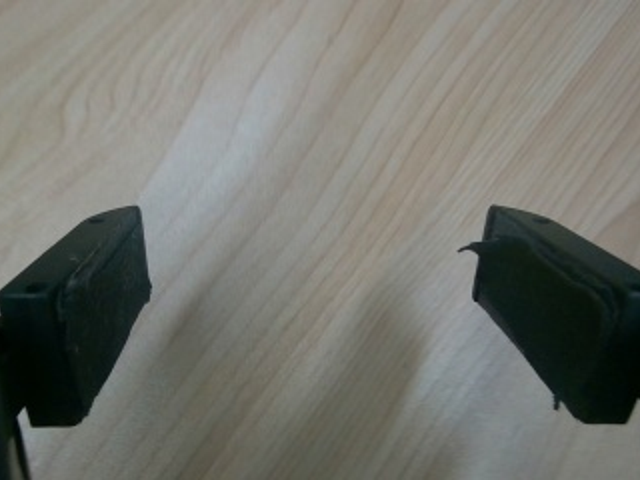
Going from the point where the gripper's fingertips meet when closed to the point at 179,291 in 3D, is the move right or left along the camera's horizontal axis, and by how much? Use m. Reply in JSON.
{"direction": "left", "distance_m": 0.039}

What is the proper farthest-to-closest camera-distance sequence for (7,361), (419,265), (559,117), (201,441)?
(559,117) > (419,265) > (201,441) > (7,361)

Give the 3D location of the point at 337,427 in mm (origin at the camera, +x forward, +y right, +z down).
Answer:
(109, 4, 47)

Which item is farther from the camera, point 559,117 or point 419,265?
point 559,117

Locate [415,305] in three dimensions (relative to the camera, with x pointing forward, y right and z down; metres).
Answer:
(0.123, 0.026, 0.018)

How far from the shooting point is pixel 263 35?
0.15 meters

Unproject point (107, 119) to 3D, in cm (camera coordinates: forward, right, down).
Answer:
(13.2, -6.8, -3.8)

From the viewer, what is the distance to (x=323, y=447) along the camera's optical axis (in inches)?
4.21

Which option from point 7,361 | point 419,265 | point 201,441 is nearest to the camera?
point 7,361

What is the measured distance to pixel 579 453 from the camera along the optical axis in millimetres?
115

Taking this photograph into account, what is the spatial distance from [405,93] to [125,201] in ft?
0.32

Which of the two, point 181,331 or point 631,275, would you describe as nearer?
point 631,275

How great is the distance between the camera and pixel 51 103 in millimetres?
132

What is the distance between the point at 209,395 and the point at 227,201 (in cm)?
5.4

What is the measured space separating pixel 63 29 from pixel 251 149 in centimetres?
8.2

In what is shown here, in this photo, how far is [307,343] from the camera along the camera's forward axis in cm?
11.5

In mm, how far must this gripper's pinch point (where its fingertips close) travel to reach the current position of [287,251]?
16

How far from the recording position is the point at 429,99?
5.91 inches

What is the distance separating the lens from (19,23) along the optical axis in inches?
5.59

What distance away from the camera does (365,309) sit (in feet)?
0.40

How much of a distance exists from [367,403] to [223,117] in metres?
0.10

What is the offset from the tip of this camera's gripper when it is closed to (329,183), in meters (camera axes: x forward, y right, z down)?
(0.022, 0.002, -0.019)

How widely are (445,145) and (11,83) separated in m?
0.14

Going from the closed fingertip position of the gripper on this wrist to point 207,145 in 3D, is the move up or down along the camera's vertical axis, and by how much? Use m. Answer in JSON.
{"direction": "up", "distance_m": 0.032}

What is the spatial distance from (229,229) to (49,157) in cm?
6.0

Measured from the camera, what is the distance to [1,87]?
132 mm

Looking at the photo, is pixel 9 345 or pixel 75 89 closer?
pixel 9 345
